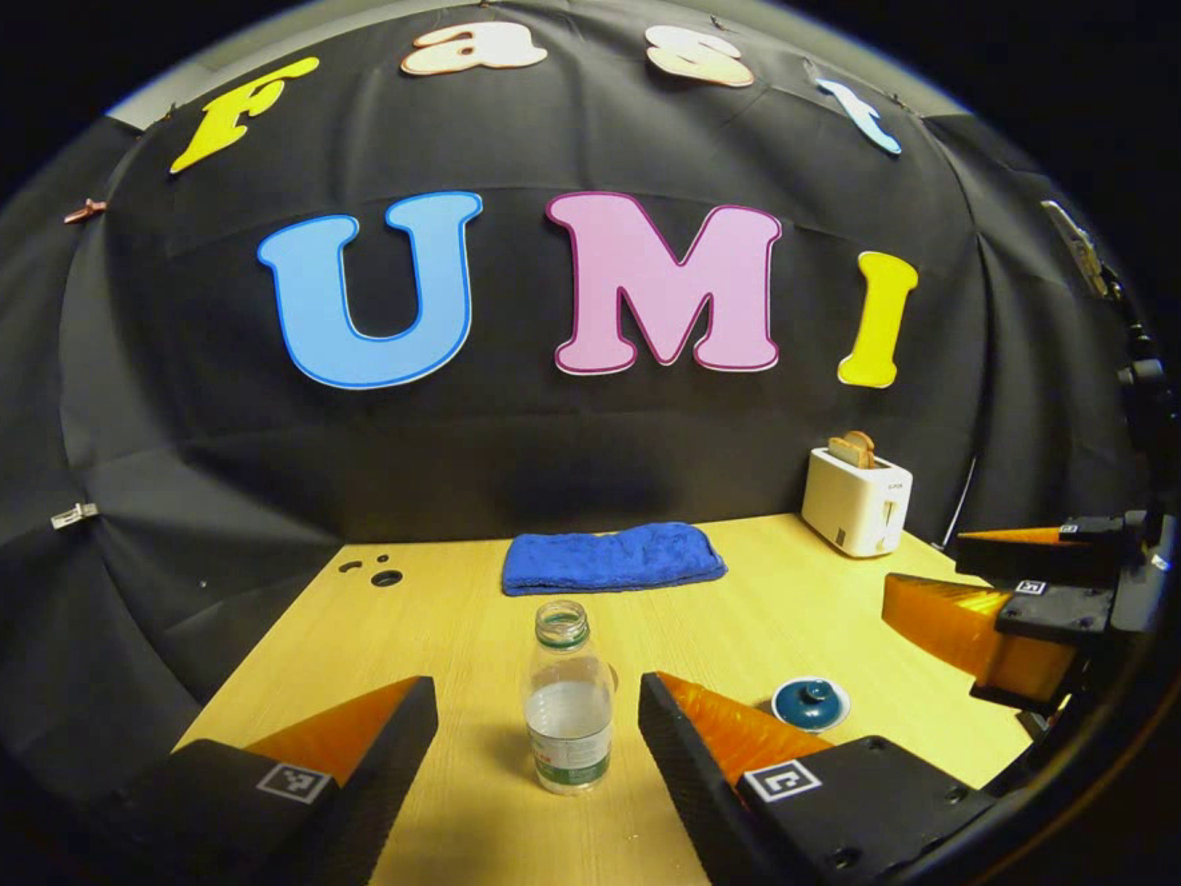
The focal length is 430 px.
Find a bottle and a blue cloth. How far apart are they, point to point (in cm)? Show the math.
Bottle: pixel (565, 691), depth: about 22.1 cm
Blue cloth: pixel (659, 555), depth: about 60.8 cm
Gap across the image: about 16.7 cm
Depth gap = 60.8 - 22.1 = 38.7 cm
Total distance = sqrt(gap across the image^2 + depth gap^2) = sqrt(16.7^2 + 38.7^2) = 42.1 cm
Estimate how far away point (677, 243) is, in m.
0.48
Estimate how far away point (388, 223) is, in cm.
44.0
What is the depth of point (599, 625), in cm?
50.7
